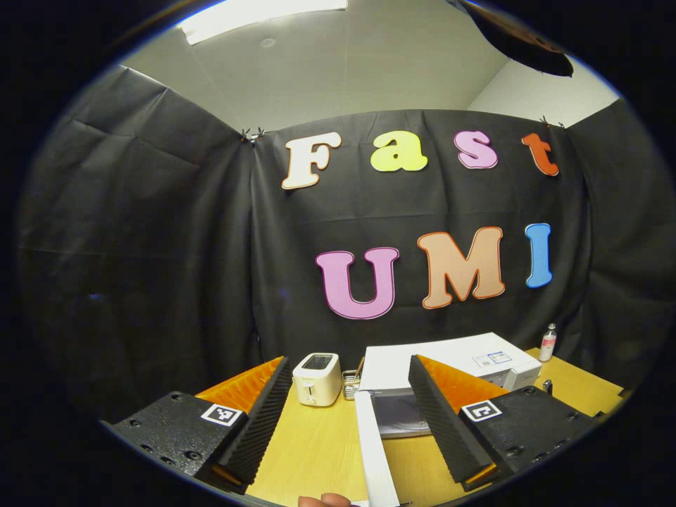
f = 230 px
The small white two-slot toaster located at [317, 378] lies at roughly 56 cm from the camera.
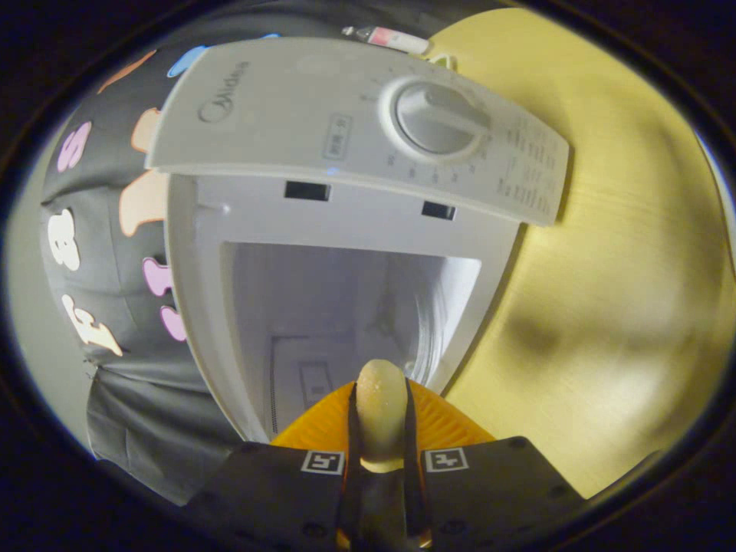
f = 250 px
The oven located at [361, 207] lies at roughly 13 cm from the camera.
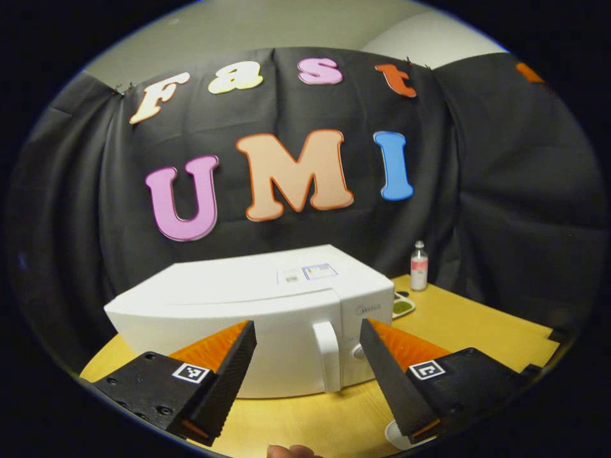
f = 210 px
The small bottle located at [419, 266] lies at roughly 57 cm from the camera.
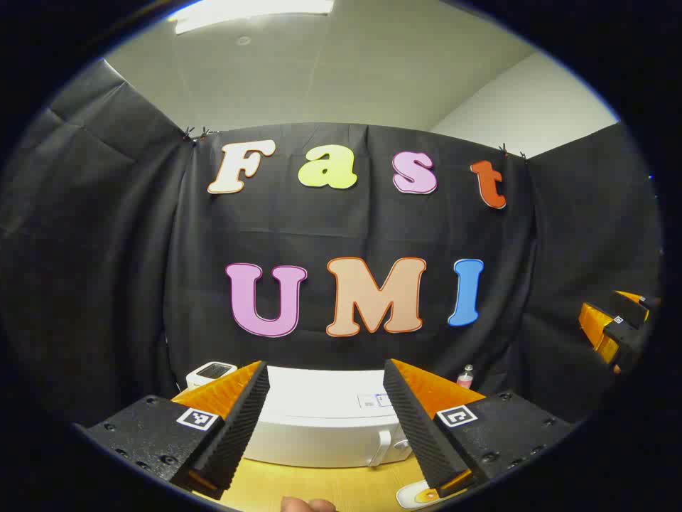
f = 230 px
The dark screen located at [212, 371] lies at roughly 56 cm from the camera.
